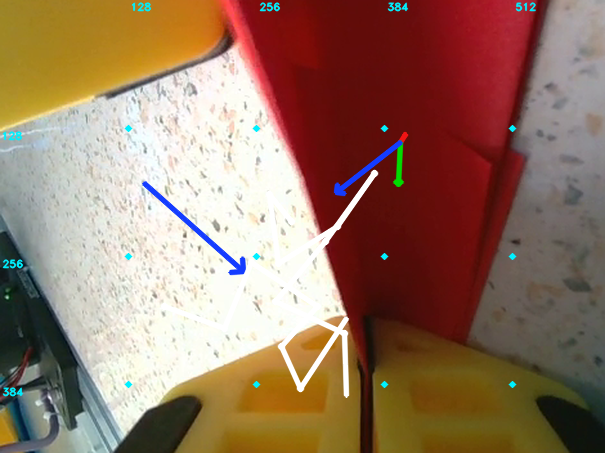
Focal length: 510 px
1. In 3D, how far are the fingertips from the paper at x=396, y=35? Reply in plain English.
Distance from the fingertips to the paper at x=396, y=35: 5.6 cm.
